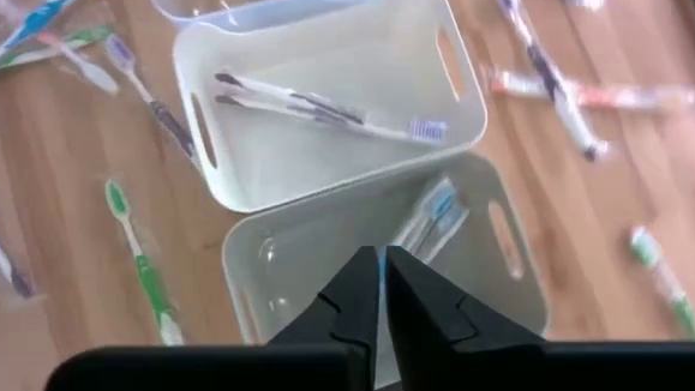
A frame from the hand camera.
Operator: Find the depth of the spot at pixel (365,196). Answer in cm. Return JSON.
Robot: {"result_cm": 31.9}
Operator: For the spot at pixel (460,162) and the spot at pixel (184,121), which is farther from the camera? Return JSON.
Robot: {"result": "spot at pixel (184,121)"}
Operator: Can you see the blue toothbrush? Return JSON.
Robot: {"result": true}
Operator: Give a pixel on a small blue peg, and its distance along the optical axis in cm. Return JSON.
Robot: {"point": null, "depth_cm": null}
